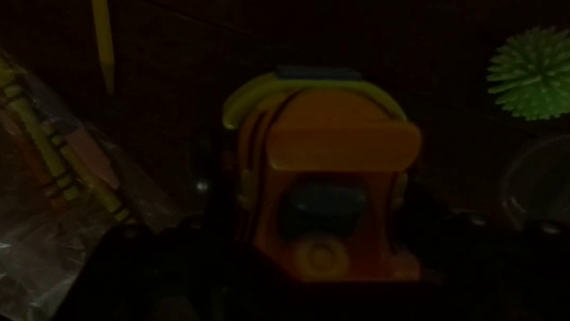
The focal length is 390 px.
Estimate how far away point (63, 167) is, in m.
0.20
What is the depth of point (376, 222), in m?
0.14
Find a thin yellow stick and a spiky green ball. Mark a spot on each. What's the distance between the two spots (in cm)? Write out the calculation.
Thin yellow stick: pixel (100, 12), depth ≈ 18.2 cm
Spiky green ball: pixel (536, 75), depth ≈ 16.4 cm
Offset in the image plane ≈ 19.4 cm
Depth offset = 18.2 - 16.4 = 1.8 cm
Straight-line distance = sqrt(offset in the image plane^2 + depth offset^2) = sqrt(19.4^2 + 1.8^2) = 19.5 cm
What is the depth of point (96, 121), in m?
0.20
